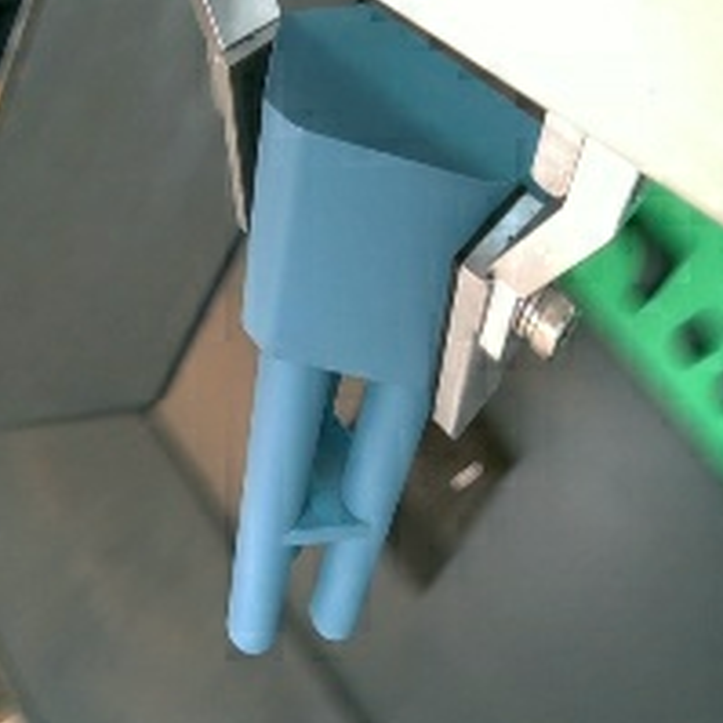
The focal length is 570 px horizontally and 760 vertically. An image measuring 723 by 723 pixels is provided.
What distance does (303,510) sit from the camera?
0.18m

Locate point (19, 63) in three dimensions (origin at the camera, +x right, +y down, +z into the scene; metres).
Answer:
(-0.276, -0.181, 0.449)

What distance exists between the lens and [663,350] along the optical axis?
36.3 cm

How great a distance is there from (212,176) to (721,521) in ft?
1.47

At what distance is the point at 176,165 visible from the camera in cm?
49.9

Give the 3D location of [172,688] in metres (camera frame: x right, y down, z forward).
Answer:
(-0.165, 0.214, 0.474)

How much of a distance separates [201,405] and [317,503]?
0.40m

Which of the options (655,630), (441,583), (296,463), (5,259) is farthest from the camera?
(5,259)

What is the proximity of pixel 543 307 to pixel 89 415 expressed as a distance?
557 millimetres

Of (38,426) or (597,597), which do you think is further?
(38,426)

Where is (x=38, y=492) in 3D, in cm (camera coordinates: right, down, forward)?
(-31.4, 9.5, 52.7)

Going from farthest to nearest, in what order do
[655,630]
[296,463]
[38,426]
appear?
[38,426]
[655,630]
[296,463]

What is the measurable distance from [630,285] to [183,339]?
0.40m

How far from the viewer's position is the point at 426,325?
137 millimetres

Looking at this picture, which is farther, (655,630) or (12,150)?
(12,150)

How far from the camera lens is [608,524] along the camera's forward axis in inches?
16.53

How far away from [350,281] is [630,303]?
29.3 cm

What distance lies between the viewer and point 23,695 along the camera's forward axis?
1.490 feet

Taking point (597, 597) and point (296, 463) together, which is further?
point (597, 597)

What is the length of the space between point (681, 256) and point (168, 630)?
1.511 ft

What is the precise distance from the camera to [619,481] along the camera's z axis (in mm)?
418

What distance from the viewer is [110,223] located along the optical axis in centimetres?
50.5

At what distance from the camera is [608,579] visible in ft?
1.38
